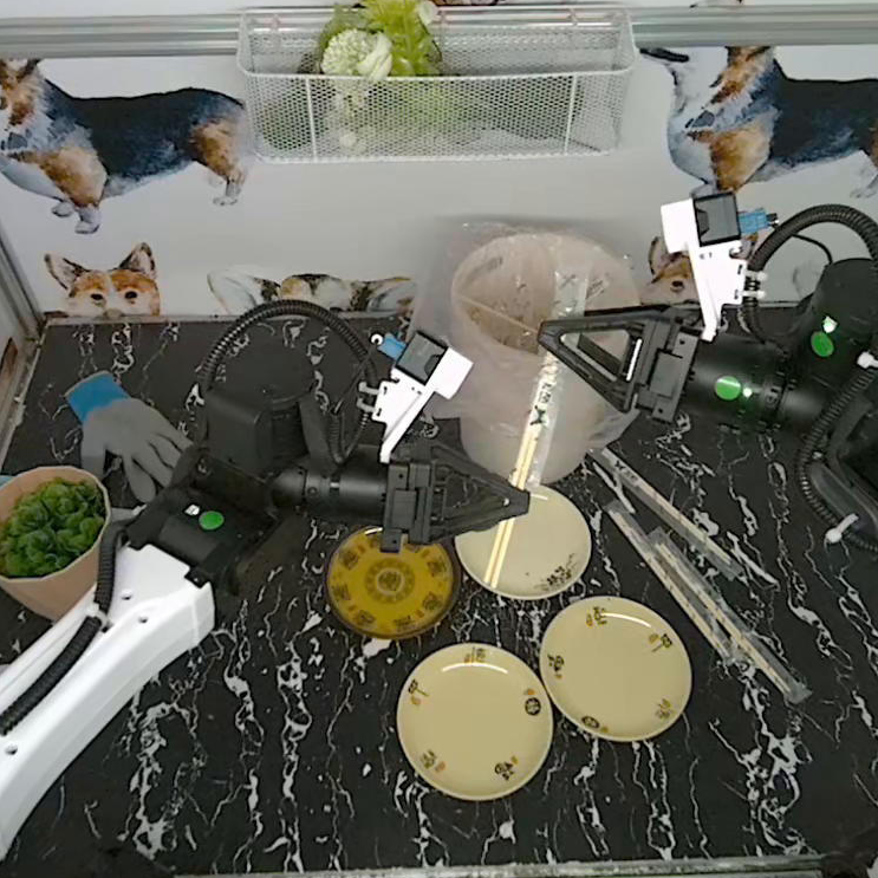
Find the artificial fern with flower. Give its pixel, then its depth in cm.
(383, 66), 83.0 cm
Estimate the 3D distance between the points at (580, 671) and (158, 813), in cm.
43.2
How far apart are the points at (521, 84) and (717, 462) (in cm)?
51.8
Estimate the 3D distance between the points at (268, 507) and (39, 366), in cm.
75.4
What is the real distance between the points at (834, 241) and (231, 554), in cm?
100.1
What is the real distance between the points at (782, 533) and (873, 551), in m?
0.536
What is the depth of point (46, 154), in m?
1.079
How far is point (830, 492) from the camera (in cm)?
51.2
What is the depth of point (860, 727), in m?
0.878
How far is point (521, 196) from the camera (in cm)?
114.9
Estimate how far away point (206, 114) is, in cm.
105.1
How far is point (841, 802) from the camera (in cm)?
83.3
